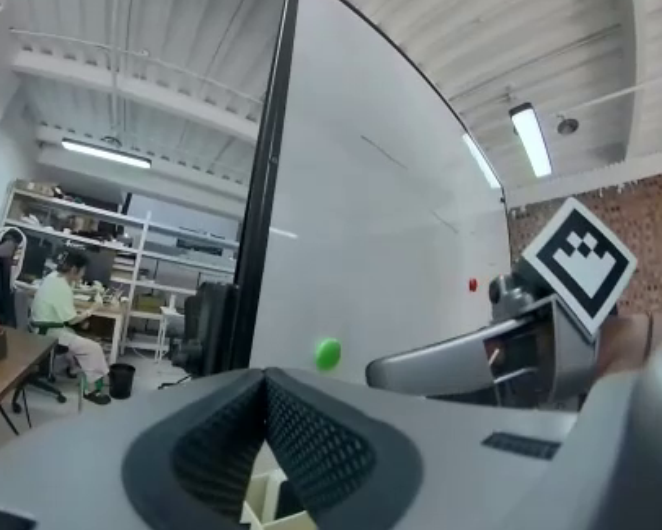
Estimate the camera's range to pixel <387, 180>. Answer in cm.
37.8 cm

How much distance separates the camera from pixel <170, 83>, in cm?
181.5 cm

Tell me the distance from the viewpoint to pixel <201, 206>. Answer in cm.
410.4 cm

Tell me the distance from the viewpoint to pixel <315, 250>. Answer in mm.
267 mm

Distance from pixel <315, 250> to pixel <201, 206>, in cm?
465.4 cm

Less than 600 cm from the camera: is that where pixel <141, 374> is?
yes

